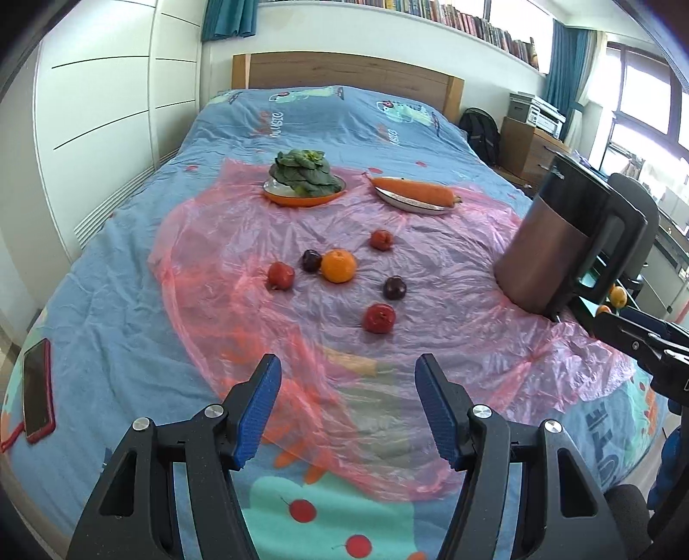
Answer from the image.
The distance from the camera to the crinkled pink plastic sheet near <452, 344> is 0.277 m.
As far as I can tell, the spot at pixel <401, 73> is 1.283 m from the camera.
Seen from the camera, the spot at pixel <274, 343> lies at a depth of 0.248 m.
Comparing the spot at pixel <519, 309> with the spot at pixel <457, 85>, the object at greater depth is the spot at pixel <457, 85>.
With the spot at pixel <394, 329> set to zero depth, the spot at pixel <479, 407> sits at -0.216 m.
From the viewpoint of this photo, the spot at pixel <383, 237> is 0.384 m away.
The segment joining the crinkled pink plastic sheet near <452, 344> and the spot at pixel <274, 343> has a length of 0.192 m.
